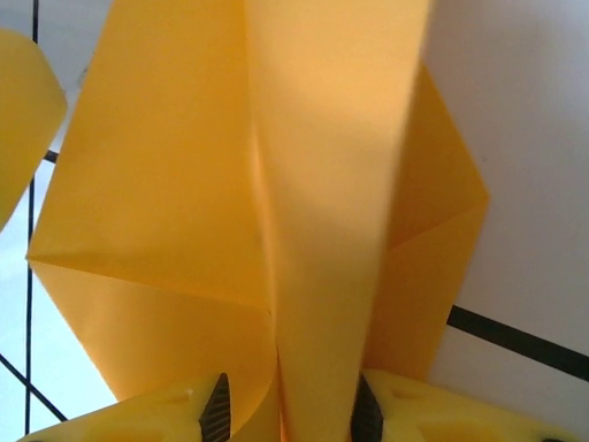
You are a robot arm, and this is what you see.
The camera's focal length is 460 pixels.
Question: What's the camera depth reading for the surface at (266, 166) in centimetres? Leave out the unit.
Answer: 9.4

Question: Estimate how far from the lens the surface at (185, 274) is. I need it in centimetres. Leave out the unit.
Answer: 10.6

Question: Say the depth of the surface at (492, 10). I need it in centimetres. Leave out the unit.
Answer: 7.3

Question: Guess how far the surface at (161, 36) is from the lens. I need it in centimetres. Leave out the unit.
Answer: 10.0

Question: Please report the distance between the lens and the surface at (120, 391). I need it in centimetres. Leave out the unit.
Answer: 11.5

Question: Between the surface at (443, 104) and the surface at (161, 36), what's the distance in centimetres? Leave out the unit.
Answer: 6.2

